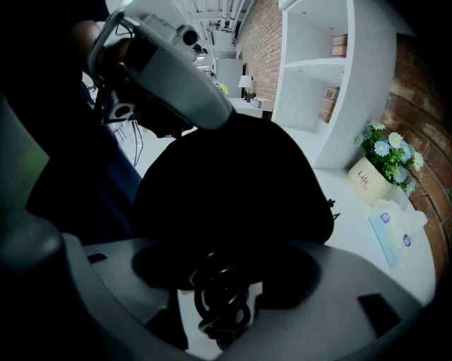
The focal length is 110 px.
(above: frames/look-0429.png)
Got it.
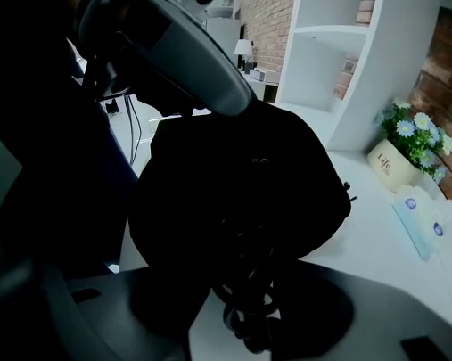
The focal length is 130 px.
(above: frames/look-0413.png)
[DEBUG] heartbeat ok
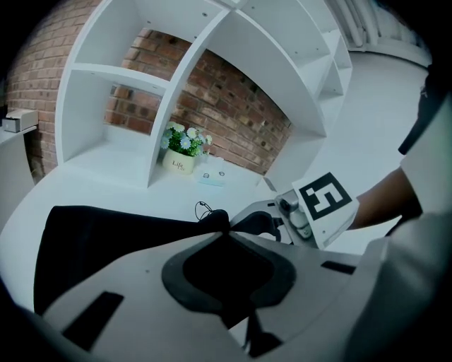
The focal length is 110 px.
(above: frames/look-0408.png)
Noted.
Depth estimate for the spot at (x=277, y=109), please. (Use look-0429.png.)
~362 mm.
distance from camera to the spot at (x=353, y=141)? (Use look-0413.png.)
~231 mm.
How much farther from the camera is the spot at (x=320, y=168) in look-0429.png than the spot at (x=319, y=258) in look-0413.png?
106 mm.
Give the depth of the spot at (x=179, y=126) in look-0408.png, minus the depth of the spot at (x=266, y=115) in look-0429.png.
-642 mm.
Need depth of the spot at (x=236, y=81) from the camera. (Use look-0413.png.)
~60 mm.
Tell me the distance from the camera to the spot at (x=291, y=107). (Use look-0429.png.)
~348 mm.
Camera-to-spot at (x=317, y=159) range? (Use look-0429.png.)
~204 mm.
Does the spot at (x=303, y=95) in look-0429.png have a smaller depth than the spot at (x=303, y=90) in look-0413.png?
Yes.
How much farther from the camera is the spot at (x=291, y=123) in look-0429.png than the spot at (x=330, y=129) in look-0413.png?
173 mm.
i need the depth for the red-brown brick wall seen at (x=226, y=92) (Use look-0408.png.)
~443 mm.
